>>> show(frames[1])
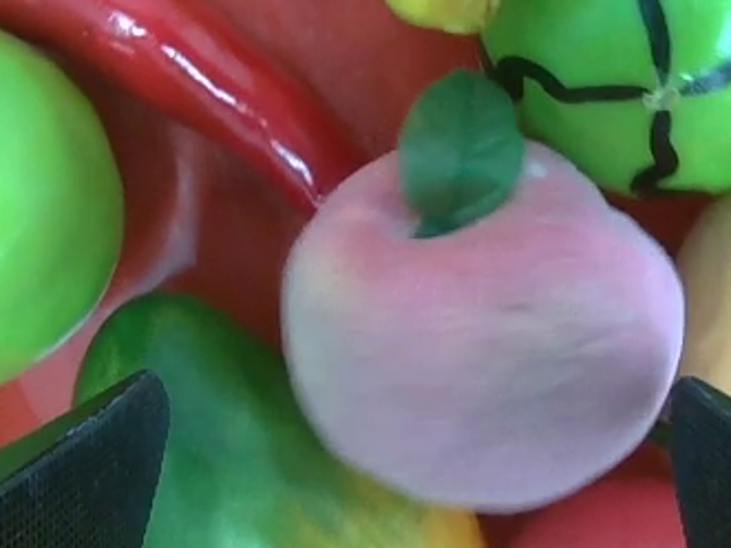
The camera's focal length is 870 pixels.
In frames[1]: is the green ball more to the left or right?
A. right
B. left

A

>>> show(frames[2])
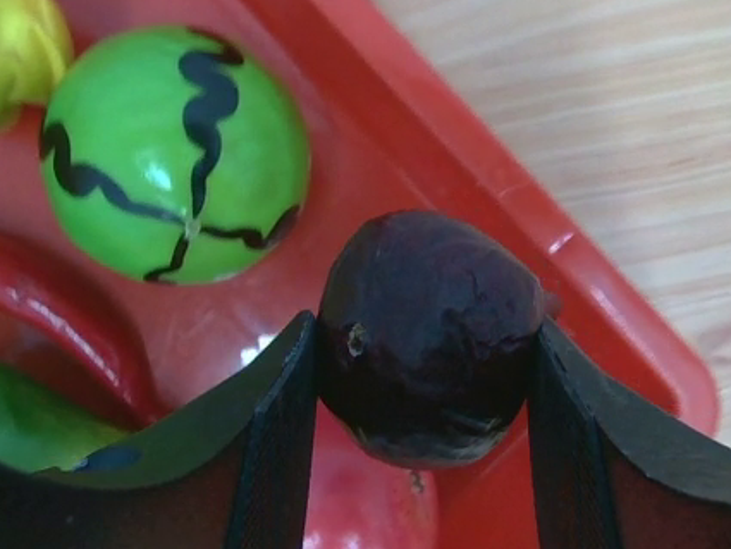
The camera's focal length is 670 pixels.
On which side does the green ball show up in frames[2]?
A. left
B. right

A

